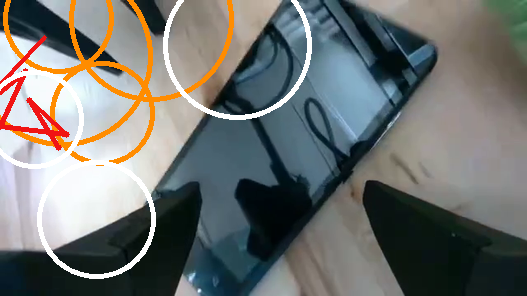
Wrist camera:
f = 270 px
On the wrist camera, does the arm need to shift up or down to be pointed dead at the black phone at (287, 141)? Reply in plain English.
To point right at the black phone at (287, 141), the image-frame shift for the gripper is up.
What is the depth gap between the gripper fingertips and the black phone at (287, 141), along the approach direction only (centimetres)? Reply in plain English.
The gripper's remaining advance to be level with the black phone at (287, 141) is 1.7 centimeters.
